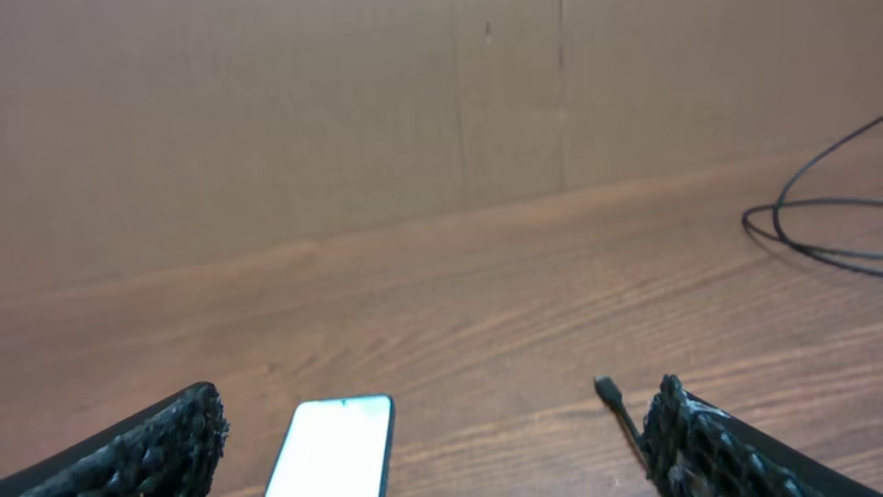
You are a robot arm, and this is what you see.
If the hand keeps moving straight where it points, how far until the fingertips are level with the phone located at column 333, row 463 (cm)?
12.9
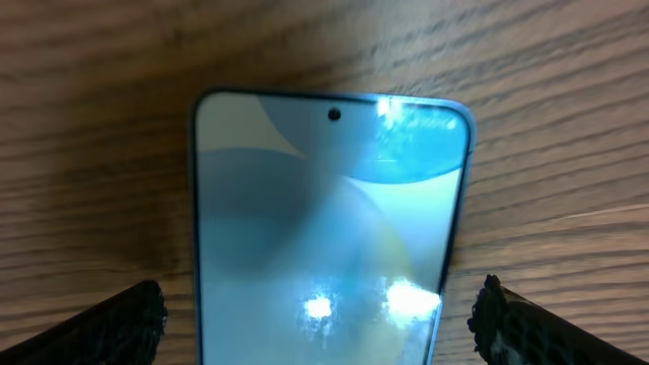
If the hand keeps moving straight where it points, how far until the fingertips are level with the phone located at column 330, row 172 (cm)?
1.6
